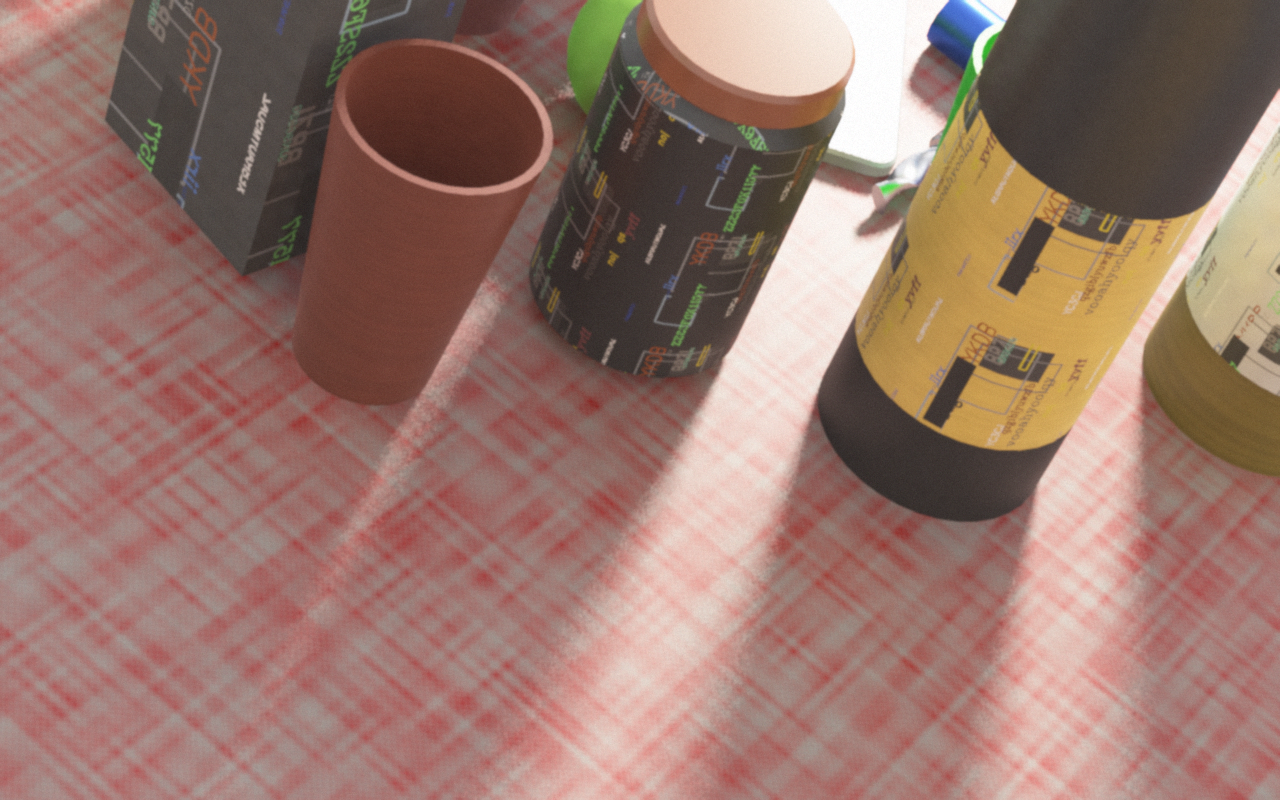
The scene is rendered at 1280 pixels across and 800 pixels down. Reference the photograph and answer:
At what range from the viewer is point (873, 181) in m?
1.18

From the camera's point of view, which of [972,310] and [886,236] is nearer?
[972,310]

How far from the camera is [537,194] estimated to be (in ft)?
3.66

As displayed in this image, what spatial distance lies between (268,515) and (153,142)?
16.0 cm

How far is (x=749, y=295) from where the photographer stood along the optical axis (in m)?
1.05

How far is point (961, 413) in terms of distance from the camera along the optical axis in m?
1.03

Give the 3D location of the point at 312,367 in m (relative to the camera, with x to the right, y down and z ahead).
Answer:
(-0.111, -0.011, 1.014)

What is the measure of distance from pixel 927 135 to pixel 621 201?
0.24m

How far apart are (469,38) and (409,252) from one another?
0.23 metres

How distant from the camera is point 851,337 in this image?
1.06 metres

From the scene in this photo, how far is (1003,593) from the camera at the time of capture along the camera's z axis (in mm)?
1050

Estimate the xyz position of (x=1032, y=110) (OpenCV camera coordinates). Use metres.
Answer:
(0.125, -0.092, 0.949)

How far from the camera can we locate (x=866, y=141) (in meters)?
1.18

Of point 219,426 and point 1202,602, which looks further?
point 1202,602

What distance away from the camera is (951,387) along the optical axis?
40.25 inches

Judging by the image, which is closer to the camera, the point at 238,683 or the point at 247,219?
the point at 238,683

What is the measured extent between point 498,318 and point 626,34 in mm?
123
